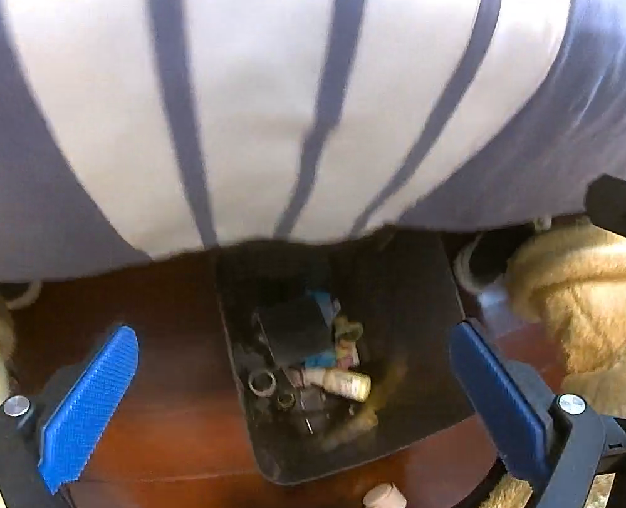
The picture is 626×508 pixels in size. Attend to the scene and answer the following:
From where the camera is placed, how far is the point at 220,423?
1.436 ft

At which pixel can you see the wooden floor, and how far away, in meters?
(171, 408), 0.429 meters

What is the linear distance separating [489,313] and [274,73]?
56.1cm

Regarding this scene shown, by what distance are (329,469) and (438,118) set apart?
24.0 cm

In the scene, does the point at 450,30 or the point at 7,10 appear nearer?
the point at 7,10

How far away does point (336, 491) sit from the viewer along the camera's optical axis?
0.438 m

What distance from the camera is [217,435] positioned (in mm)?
433

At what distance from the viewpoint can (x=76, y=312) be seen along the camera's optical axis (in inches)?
16.68

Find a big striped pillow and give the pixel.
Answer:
[271,51]

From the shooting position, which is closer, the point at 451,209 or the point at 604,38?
the point at 604,38

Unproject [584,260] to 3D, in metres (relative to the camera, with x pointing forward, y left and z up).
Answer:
(0.348, -0.298, -0.015)

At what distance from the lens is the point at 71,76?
8.7 centimetres

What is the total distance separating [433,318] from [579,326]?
172 millimetres

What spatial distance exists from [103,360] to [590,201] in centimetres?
15.9

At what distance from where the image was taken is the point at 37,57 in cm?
7.8

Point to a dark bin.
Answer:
(428,314)

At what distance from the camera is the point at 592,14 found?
11.2cm

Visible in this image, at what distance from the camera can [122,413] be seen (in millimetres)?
411

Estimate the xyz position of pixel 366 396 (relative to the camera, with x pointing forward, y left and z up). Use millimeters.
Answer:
(458, -68, -180)

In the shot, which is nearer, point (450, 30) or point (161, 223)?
point (450, 30)
